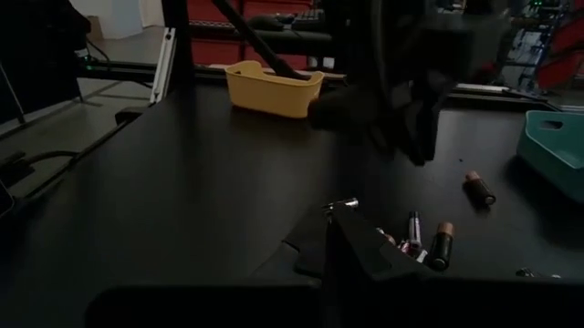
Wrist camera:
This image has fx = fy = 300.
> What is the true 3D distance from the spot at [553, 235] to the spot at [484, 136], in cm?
23.1 cm
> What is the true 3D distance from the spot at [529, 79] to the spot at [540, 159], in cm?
353.0 cm
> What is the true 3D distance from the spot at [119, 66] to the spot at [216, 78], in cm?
21.1 cm
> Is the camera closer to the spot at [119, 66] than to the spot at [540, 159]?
no
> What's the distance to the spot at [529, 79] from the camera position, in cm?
304.2 cm
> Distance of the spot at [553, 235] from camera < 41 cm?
yes
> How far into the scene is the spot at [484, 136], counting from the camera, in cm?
47.3 cm
